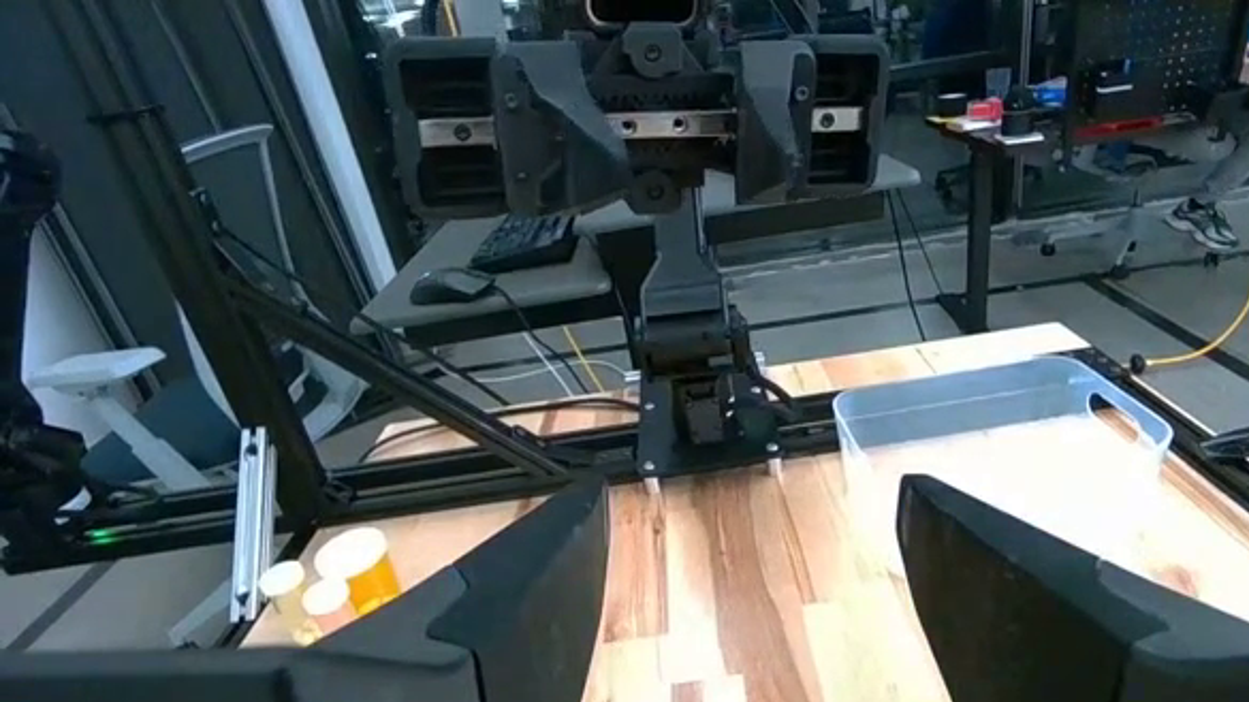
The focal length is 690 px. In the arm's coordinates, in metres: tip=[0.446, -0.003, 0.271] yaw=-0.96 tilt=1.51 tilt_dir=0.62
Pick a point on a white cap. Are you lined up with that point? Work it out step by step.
White cap: pixel (344, 557)
Where the gripper would land, going straight down: below the image
Error right in the image: about -0.279 m
Error up in the image: about 0.285 m
Image right, in the arm's axes = (cos(yaw), sin(yaw)) = (cos(-0.96), sin(-0.96)) = (0.574, -0.819)
Image up, in the arm's axes = (-sin(yaw), cos(yaw)) = (0.819, 0.574)
Move = error right * image right + error up * image up = -0.279 * (0.574, -0.819) + 0.285 * (0.819, 0.574) = (0.073, 0.392) m
New position = tip + move = (0.446, -0.003) + (0.073, 0.392) = (0.519, 0.389) m
Length of the move = sqrt(0.073^2 + 0.392^2) = 0.399 m
Lined up (within 0.02 m)? 0.399 >= 0.02, so no
